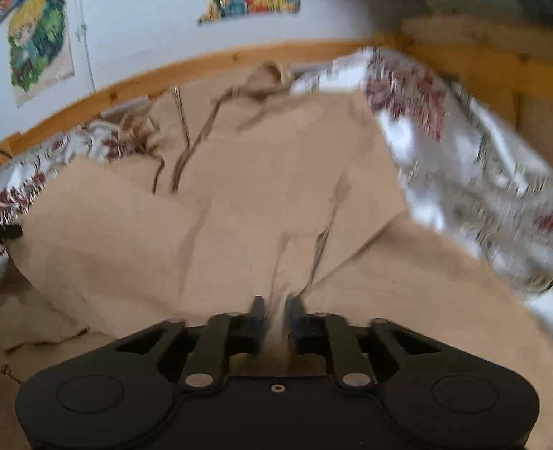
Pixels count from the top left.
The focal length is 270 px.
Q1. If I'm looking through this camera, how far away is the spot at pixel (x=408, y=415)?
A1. That's 0.041 m.

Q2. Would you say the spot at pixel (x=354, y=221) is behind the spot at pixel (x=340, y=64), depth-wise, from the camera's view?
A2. No

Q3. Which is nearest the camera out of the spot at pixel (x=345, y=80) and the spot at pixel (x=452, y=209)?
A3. the spot at pixel (x=452, y=209)

